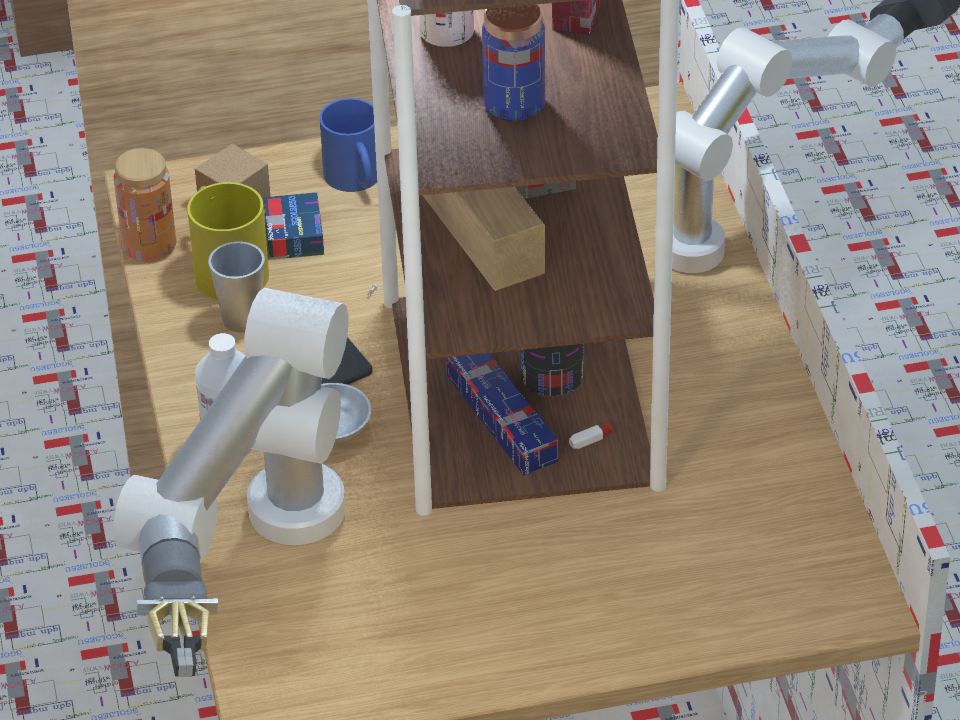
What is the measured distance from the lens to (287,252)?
403.3cm

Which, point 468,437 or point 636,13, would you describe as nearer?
point 468,437

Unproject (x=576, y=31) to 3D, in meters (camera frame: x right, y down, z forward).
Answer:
(0.106, -0.362, 3.581)

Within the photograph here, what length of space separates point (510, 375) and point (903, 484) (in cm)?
54.3

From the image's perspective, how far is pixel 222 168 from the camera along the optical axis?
4063mm

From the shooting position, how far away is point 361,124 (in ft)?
13.598

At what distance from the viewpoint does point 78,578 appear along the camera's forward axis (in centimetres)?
488.8

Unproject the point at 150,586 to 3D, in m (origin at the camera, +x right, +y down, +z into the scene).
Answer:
(-0.356, 0.245, 3.511)

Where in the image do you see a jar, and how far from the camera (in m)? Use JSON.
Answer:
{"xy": [513, 62], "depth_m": 3.411}

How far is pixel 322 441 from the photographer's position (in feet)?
11.788

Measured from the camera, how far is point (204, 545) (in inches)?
142.76

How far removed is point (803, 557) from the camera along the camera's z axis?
3.649m

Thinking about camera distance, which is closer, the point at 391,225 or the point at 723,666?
the point at 723,666

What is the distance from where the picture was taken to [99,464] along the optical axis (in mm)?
5065

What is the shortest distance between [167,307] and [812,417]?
0.801 meters

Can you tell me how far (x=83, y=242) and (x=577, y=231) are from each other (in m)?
1.922

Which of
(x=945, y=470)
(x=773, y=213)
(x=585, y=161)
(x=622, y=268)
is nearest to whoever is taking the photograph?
(x=585, y=161)

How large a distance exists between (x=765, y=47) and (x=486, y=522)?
26.85 inches
